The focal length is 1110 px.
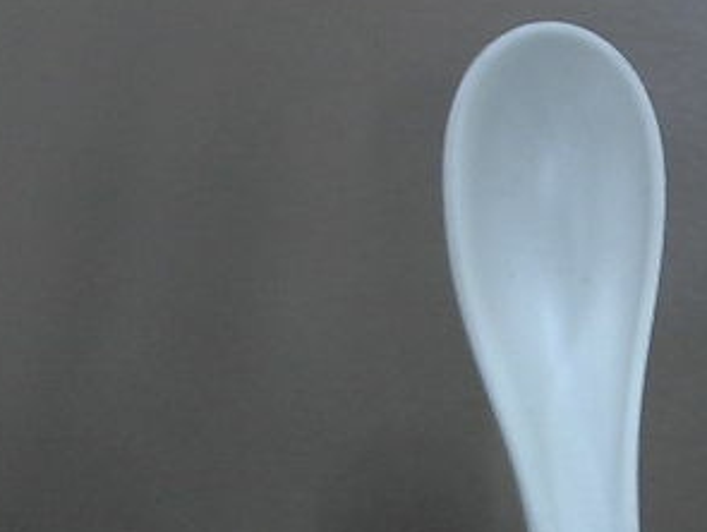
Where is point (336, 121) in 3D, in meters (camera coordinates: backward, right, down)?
(-0.285, -0.004, -0.037)

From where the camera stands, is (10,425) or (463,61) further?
(463,61)

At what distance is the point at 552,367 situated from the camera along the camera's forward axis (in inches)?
6.54

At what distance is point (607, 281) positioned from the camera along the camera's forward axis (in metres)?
0.173

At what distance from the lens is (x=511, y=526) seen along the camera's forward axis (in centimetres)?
24.3

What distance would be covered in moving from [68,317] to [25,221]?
28 mm

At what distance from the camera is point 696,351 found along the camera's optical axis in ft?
0.830

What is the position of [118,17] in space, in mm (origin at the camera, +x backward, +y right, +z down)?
(-303, -62, -67)

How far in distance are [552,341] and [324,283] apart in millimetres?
107

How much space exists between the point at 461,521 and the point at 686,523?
4.9 cm

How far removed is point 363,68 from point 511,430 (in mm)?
150

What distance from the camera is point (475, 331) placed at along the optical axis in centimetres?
16.9

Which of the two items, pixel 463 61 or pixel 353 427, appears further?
pixel 463 61

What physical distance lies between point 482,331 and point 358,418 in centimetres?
9.2

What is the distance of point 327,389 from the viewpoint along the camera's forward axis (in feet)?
0.848

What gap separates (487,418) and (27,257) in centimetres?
11.6

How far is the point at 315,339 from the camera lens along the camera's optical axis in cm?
26.3

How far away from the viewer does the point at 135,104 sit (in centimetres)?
29.2

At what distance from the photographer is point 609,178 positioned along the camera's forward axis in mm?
181

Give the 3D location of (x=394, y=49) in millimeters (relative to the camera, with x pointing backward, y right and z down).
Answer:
(-292, 11, -57)
